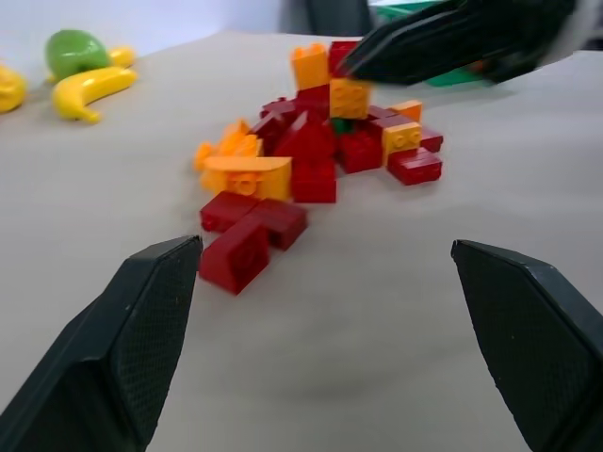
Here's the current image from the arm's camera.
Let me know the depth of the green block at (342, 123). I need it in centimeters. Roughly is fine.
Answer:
29 cm from the camera.
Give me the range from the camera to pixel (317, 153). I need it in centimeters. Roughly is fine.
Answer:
The depth is 27 cm.
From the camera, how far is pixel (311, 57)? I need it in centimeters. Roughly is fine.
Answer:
29 cm.
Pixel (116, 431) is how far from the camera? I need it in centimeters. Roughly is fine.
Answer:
6 cm or so.
